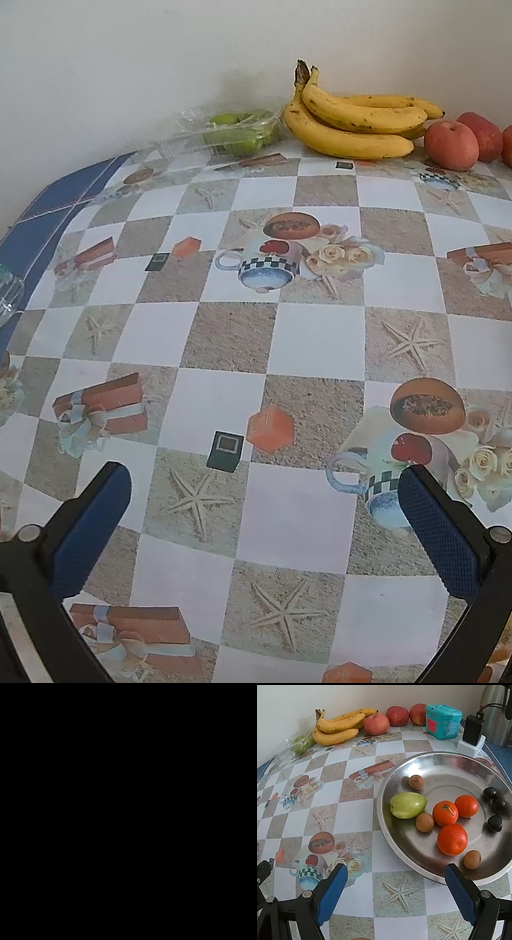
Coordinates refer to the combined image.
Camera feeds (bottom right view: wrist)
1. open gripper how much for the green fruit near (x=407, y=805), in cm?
about 5.0 cm
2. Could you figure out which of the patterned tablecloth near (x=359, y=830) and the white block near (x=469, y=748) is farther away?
the white block
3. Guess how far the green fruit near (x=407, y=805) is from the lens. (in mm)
about 187 mm
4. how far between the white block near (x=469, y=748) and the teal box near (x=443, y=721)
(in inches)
about 3.7 in
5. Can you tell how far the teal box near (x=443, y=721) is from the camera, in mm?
about 259 mm
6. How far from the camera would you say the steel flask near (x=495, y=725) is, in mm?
about 264 mm
